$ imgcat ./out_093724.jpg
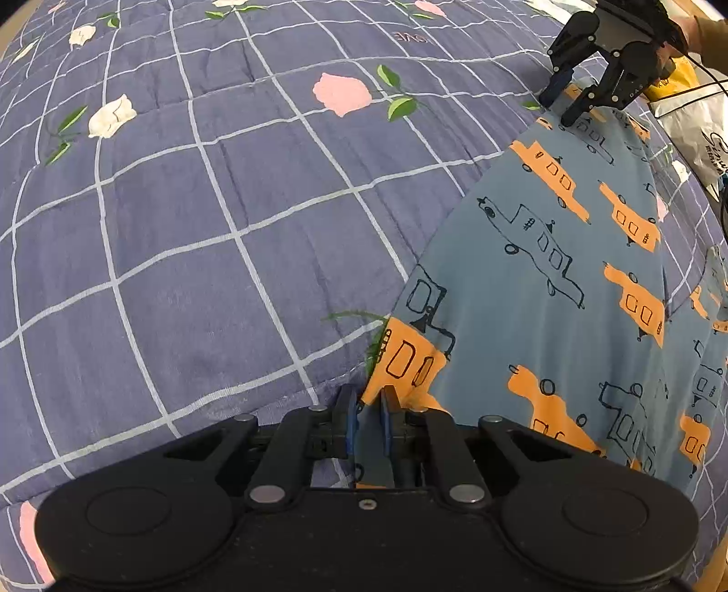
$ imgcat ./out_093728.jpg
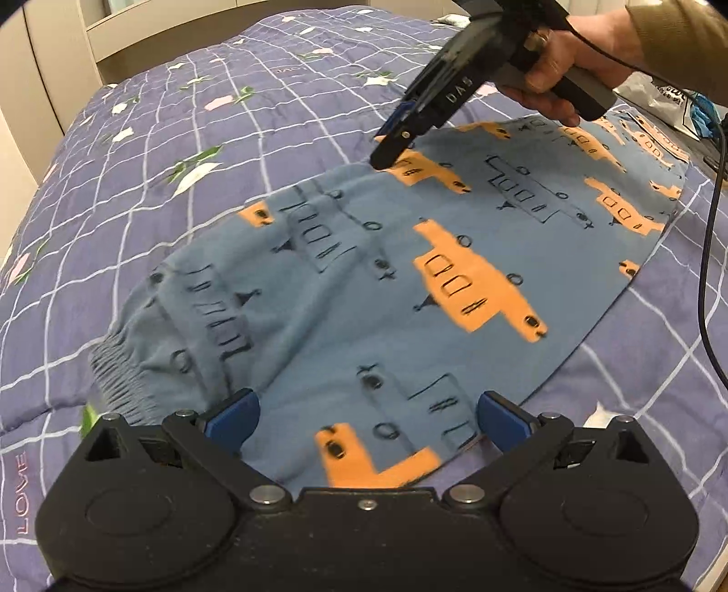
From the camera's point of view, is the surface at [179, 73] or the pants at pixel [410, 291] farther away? The surface at [179, 73], it's more distant.
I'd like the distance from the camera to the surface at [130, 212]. About 0.245 m from the camera.
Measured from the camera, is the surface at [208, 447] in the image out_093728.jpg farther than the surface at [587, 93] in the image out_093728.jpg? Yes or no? No.
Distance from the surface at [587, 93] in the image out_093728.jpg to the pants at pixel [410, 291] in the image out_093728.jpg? approx 0.220 m
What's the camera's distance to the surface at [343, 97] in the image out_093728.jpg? I'd say 0.361 m.
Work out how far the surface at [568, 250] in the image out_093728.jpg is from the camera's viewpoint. Looks like 0.199 m.
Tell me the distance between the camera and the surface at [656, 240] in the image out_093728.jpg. 0.198 m or so.
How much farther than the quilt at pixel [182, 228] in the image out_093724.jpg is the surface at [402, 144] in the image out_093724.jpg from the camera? Looks like 0.051 m.
